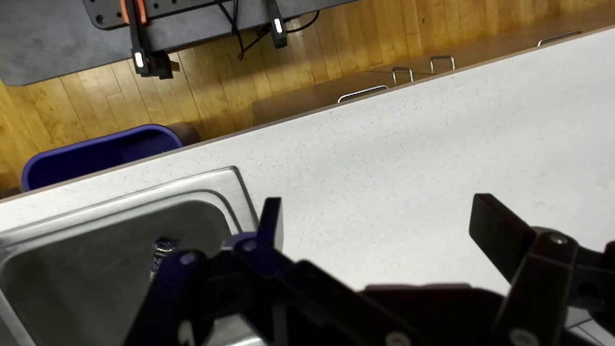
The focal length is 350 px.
I'm wondering how far the point at (112, 121) is from the point at (417, 239). Give it in centimetres. Use a full sentence.

The vector from the point at (417, 239) to the point at (112, 121) has a length of 118.9 cm.

Does the point at (574, 191) appear deeper in the image than the point at (131, 110)?

no

Give the depth of the point at (417, 239) relative to the camera. Give it in centimetres. Use a full sentence.

From where the picture was taken, the point at (417, 239) is about 65.6 cm away.

I'd like the distance from the camera to the point at (112, 121). Give it in centimetres. Use a full sentence.

Relative to the camera, the point at (112, 121) sits at a depth of 131.3 cm.

Which has the larger depth value, the point at (257, 129) or the point at (128, 109)? Use a full sentence.

Measured from the camera, the farther of the point at (257, 129) and the point at (128, 109) is the point at (128, 109).

